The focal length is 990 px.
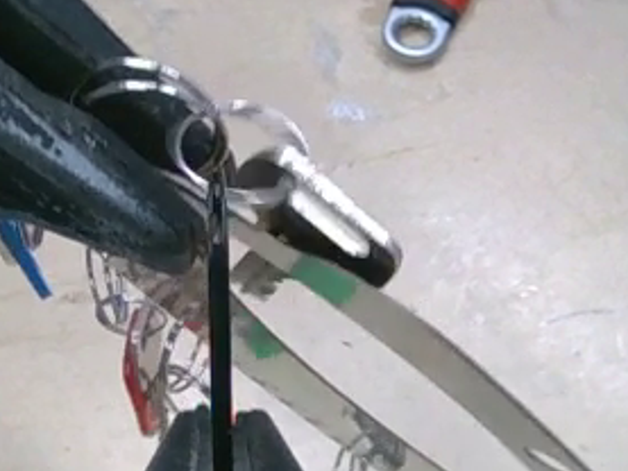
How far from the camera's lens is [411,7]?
495 millimetres

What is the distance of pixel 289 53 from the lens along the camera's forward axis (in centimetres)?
50.0

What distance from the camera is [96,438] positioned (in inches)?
15.84

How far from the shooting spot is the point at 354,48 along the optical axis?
500 millimetres

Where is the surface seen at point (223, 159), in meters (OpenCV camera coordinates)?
(-0.013, -0.011, 0.136)

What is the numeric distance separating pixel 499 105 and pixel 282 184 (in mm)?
357

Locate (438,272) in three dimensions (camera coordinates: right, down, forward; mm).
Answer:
(53, 16, 432)

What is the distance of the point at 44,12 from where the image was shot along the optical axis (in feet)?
0.415

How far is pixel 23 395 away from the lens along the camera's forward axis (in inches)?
16.30

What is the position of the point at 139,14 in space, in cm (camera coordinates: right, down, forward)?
(-9.4, -11.8, 52.1)

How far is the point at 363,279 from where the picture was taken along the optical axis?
137 mm

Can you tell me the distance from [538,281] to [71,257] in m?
0.207

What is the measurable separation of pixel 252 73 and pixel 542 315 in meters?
0.187

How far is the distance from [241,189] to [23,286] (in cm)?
32.8

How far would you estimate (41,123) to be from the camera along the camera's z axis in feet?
0.407

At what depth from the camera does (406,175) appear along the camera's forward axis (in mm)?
458
